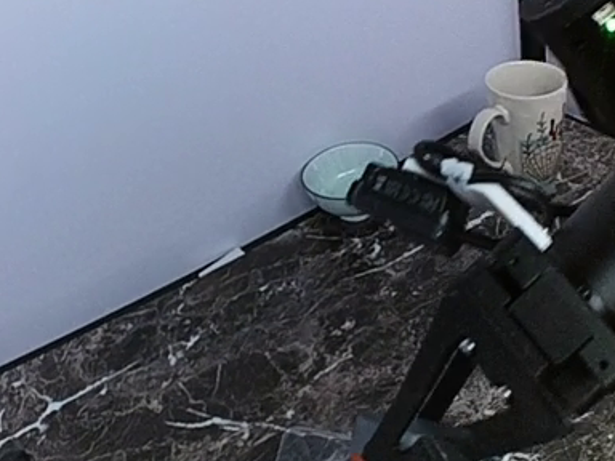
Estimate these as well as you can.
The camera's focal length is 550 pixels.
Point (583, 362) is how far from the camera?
~15.9 cm
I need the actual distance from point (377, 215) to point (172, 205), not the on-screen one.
~40.7 cm
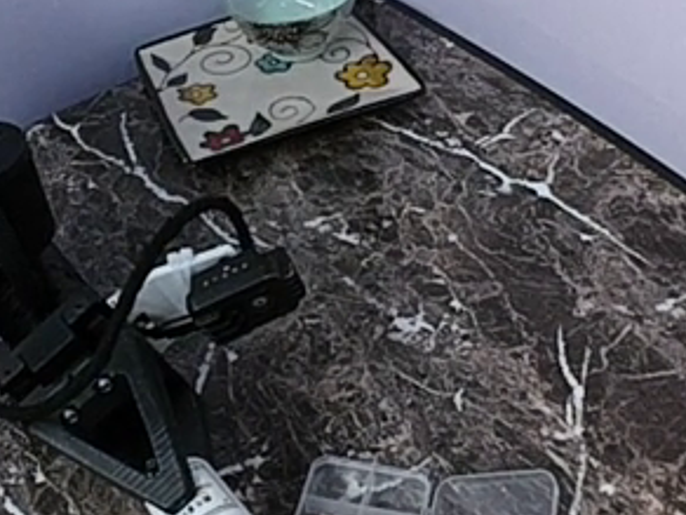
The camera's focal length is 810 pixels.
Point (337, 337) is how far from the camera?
~50.2 cm
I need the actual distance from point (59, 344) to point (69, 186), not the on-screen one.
~31.6 cm
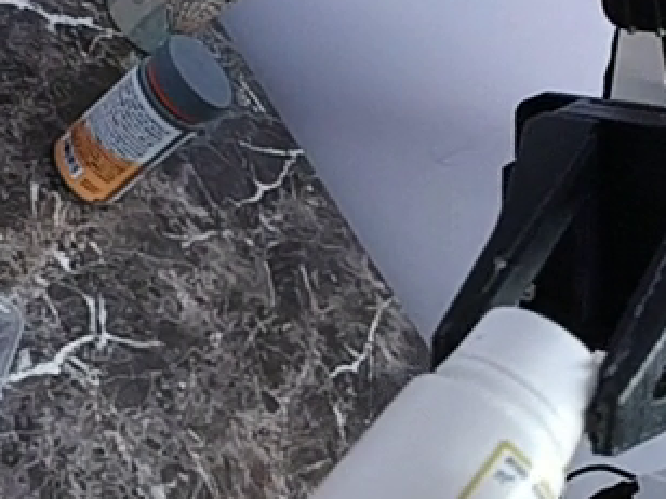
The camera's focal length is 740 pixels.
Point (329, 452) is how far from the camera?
~51.0 cm
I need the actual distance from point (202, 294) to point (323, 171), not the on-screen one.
~36.8 cm
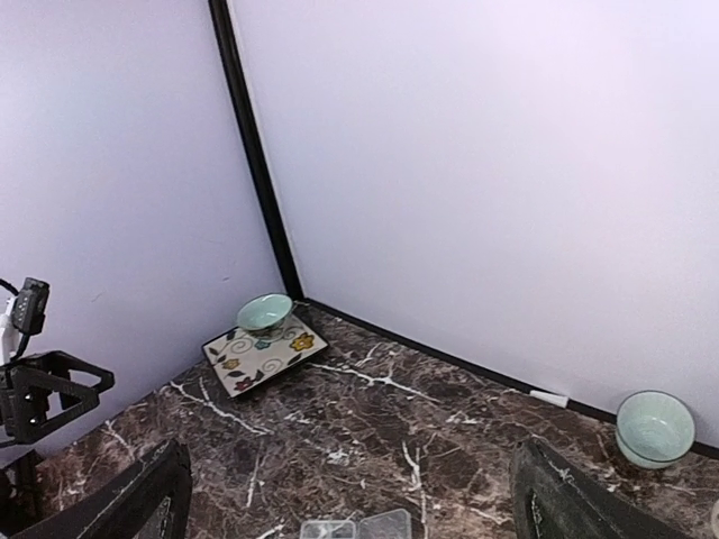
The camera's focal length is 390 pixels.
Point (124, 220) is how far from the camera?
~64.2 cm
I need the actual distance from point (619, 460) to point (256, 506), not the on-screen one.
~47.6 cm
